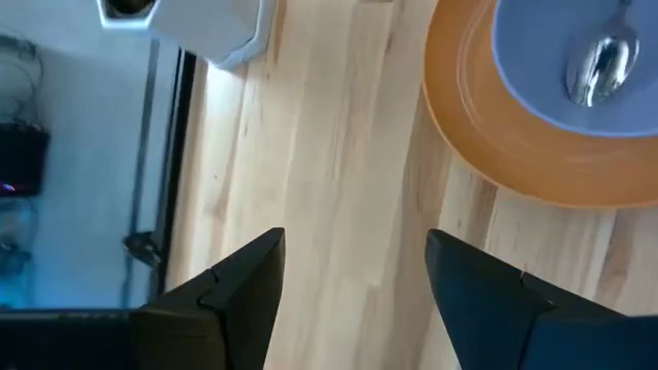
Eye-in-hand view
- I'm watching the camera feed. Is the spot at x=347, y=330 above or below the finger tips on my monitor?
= below
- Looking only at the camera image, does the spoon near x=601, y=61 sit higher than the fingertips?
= yes
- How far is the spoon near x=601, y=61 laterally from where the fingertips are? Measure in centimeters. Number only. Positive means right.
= +20.0
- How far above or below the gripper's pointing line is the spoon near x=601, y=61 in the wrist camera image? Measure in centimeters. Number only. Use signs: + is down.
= -6.1
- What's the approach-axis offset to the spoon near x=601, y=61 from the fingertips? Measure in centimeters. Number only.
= 18.0
